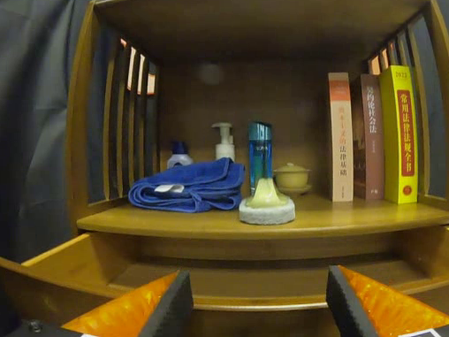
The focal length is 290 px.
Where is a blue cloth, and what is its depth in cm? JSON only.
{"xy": [209, 181], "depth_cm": 48.0}
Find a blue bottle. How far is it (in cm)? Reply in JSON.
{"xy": [257, 130], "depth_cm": 64.2}
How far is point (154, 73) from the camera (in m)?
0.693
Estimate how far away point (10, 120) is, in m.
0.759
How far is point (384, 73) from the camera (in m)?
0.491
